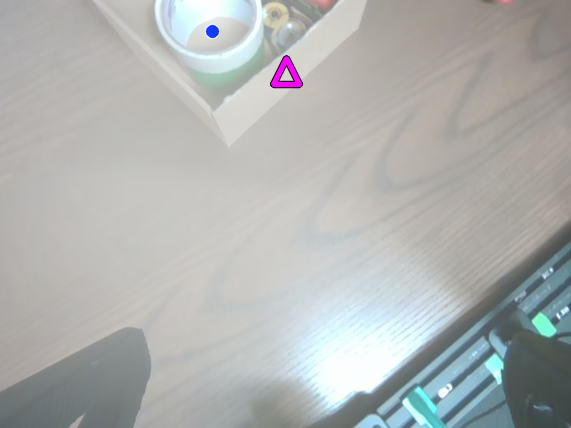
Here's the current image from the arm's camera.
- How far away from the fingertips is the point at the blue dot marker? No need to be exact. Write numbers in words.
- sixteen inches
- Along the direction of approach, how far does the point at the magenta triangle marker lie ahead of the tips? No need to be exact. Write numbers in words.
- twelve inches
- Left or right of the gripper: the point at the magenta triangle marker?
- left
